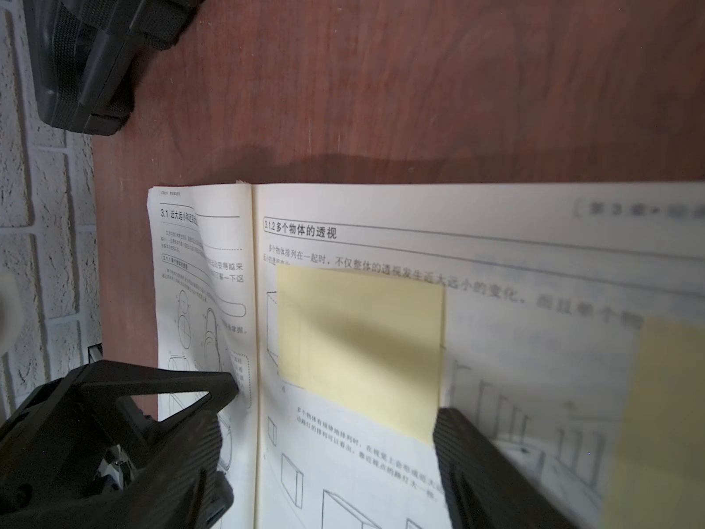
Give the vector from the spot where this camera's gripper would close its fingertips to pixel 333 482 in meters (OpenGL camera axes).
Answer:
(-0.003, -0.046, -0.044)

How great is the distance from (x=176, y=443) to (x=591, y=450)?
0.352ft

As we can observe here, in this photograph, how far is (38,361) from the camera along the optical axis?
1.502 feet

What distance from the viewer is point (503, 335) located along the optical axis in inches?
3.59

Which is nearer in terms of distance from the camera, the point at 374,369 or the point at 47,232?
the point at 374,369

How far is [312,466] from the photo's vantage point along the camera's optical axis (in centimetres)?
14.7

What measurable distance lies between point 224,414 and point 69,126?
0.958 ft

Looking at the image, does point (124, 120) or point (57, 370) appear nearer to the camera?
point (124, 120)

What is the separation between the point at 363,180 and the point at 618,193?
7.8 centimetres

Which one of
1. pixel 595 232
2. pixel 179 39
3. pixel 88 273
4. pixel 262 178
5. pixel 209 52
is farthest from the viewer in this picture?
pixel 88 273

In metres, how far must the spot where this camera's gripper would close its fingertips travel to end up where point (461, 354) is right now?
0.047

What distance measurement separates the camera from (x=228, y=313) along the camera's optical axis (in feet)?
0.550

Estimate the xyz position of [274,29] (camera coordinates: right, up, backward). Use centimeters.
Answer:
(-4.0, 11.1, -14.7)

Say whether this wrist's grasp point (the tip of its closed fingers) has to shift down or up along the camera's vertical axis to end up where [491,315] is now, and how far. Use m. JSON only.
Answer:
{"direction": "up", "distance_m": 0.035}

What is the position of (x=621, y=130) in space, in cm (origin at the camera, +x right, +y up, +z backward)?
(6.7, 3.1, -7.9)

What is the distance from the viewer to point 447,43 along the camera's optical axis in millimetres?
100

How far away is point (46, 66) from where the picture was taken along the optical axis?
0.226 meters

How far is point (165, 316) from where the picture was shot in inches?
10.37

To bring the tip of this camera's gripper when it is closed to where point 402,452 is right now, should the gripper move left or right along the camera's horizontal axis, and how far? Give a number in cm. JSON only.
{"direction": "right", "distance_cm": 2.5}

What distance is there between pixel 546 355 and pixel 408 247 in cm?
4.8

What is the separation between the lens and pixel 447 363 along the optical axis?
10.2 centimetres

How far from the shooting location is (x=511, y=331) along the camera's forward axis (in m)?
0.090

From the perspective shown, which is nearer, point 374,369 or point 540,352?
point 540,352

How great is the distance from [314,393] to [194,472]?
0.071 metres

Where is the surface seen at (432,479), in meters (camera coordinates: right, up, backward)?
(0.028, -0.072, -0.110)

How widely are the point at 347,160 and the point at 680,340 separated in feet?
0.359

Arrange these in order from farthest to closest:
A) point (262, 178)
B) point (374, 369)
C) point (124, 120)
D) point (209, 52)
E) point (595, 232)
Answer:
point (124, 120), point (209, 52), point (262, 178), point (374, 369), point (595, 232)
